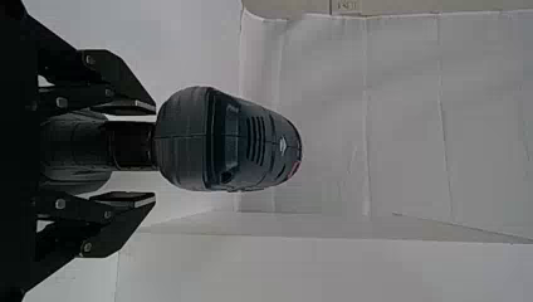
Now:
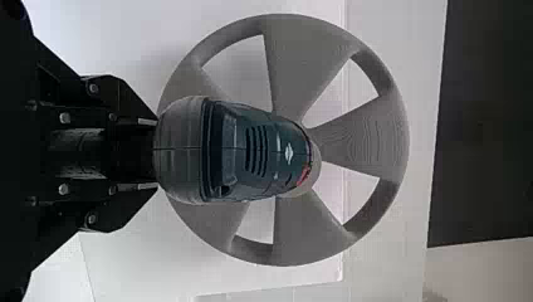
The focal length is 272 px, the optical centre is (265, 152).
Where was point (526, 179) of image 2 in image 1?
out of view
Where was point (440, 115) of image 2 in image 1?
out of view
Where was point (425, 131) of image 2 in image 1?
out of view
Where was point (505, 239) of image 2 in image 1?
out of view
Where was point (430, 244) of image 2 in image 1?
out of view
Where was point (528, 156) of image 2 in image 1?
out of view
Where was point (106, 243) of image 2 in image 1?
out of view
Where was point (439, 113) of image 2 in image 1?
out of view
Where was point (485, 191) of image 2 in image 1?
out of view
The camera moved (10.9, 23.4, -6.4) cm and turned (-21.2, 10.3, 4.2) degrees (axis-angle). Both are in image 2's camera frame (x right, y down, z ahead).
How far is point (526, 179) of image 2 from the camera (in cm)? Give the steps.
Match in image 1: out of view, so can't triangulate
Estimated depth ≈ 117.3 cm
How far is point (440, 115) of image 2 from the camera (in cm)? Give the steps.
Match in image 1: out of view, so can't triangulate
Estimated depth ≈ 105.5 cm
